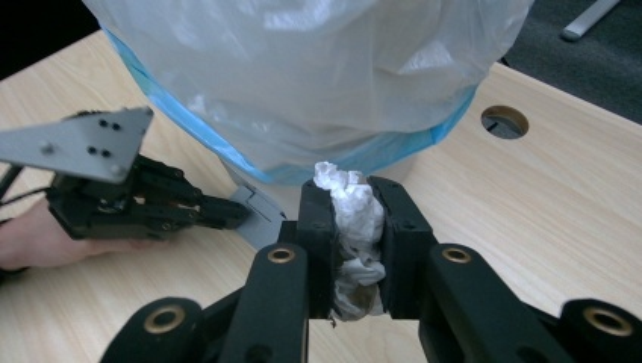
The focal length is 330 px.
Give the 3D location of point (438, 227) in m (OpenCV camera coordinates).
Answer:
(0.108, 0.043, 0.302)

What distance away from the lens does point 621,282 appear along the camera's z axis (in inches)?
10.53

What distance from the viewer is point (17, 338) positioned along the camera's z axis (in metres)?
0.279

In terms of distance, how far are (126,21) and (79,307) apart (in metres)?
0.274

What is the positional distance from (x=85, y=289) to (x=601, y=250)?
1.501 feet

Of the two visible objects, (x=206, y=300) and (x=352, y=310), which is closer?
(x=352, y=310)

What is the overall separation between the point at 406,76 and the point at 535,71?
1460mm

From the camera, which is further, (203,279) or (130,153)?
(203,279)

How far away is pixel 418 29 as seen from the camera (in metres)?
0.127

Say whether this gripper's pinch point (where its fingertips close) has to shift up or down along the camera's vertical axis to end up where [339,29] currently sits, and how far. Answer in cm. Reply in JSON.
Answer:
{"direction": "up", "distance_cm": 5.7}

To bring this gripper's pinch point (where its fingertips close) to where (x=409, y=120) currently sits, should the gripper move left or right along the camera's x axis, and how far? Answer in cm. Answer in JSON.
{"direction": "right", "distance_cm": 3.7}

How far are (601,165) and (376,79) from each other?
0.319m

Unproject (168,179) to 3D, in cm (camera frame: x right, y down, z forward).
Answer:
(-12.6, -0.2, 27.3)

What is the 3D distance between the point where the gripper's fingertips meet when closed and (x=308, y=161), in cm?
6.1

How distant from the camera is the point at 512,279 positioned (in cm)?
27.5

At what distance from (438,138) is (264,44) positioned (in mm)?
130

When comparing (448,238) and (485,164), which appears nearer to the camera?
(448,238)

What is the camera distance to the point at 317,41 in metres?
0.111

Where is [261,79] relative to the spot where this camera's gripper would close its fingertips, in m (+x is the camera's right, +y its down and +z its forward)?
(-0.031, -0.045, 0.012)

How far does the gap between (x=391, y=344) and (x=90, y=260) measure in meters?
0.284

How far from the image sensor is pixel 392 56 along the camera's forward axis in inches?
5.16

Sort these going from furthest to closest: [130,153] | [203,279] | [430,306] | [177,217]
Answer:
[203,279], [177,217], [130,153], [430,306]

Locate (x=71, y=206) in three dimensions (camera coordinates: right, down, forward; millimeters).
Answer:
(-168, 17, 221)

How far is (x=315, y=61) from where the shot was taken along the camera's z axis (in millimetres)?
117

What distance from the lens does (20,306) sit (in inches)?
11.51

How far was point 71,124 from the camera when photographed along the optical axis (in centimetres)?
19.9

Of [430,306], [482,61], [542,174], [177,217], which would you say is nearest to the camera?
[430,306]
